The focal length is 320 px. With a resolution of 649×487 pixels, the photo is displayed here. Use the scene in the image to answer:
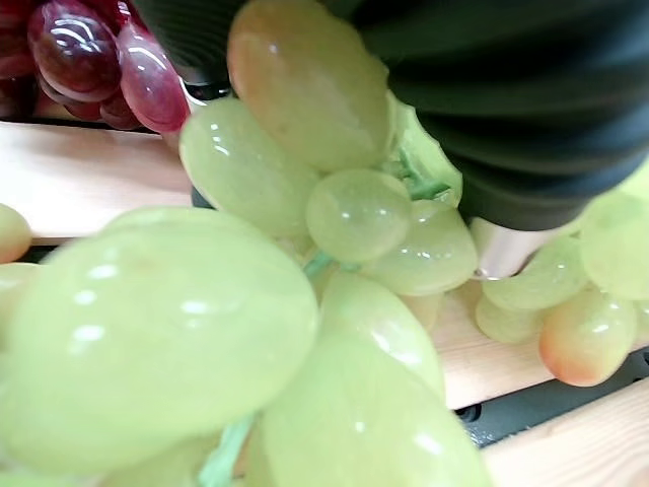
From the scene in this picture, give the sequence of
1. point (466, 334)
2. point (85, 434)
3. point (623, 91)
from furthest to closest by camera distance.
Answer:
point (466, 334), point (85, 434), point (623, 91)

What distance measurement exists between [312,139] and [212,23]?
0.030 meters

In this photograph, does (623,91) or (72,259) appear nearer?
(623,91)

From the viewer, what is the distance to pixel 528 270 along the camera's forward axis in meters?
0.109

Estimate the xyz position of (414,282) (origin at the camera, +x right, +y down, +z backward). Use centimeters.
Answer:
(2.2, 0.6, -8.5)

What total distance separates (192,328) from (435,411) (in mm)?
54

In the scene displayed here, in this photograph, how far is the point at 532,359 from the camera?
5.48 inches

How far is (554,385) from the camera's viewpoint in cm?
13.7

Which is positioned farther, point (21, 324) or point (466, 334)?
point (466, 334)

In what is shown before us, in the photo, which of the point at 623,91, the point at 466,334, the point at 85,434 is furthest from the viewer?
the point at 466,334

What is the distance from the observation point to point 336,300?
0.082 meters

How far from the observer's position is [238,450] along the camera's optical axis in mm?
75

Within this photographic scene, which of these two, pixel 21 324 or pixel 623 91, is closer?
pixel 623 91

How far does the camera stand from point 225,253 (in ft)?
0.238

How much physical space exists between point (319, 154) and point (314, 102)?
0.011 metres

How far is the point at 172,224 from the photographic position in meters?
0.075

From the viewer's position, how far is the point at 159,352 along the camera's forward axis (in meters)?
0.062

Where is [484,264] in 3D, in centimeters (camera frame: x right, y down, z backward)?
(4.2, 0.1, -8.8)

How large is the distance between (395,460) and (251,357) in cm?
3.5

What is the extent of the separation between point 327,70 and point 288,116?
12mm

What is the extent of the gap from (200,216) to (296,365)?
1.69 inches

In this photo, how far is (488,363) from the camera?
134mm

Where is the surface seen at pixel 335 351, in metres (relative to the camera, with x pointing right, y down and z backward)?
(0.001, 0.021, -0.075)
